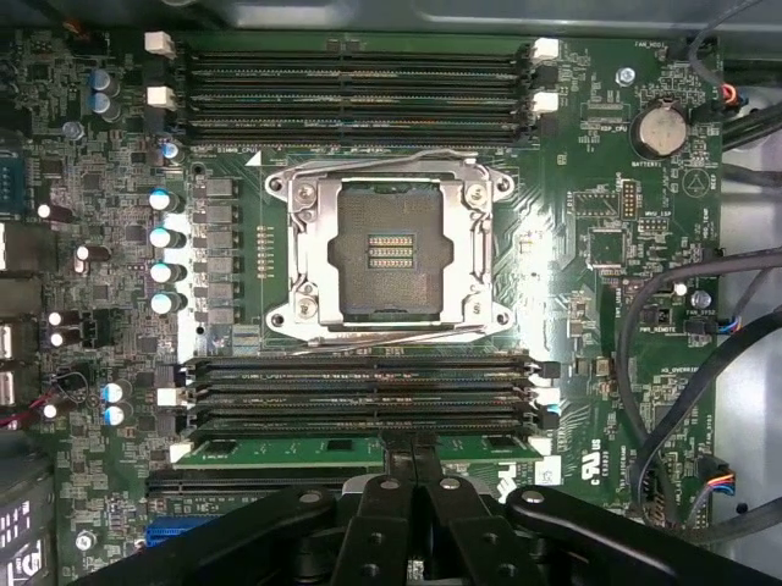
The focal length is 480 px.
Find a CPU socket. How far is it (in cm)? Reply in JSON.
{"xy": [387, 243], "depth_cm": 19.9}
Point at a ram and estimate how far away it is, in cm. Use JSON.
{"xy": [282, 449], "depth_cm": 18.6}
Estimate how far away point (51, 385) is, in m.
0.18
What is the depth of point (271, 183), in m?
0.20
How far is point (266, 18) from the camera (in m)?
0.19
